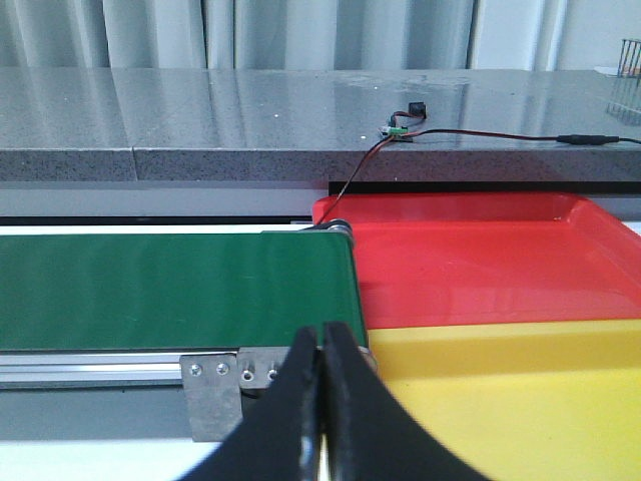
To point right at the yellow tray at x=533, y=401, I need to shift 5.7 inches right and 6.3 inches down.
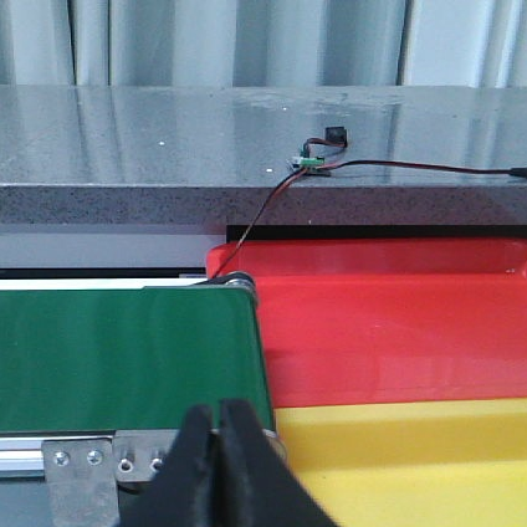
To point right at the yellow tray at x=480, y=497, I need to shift 5.7 inches right and 6.3 inches down.
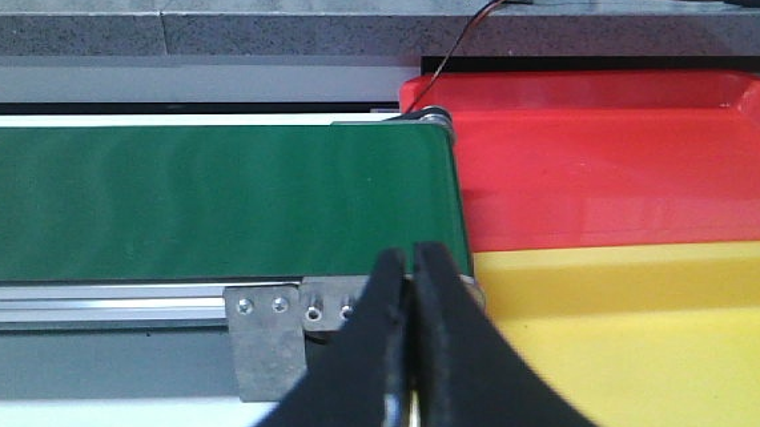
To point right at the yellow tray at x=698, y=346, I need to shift 5.8 inches right and 6.3 inches down.
